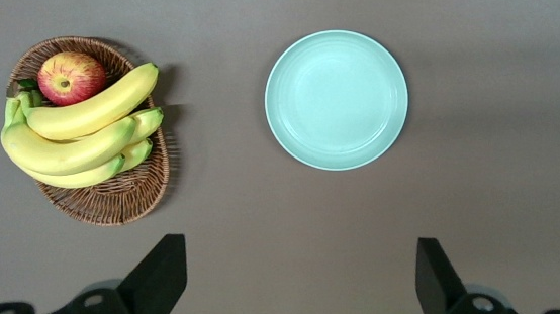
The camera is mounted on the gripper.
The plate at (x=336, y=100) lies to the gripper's right.
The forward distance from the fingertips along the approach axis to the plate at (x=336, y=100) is 0.41 metres.
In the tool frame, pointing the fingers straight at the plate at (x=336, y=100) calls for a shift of 0.02 metres right and 0.04 metres up.
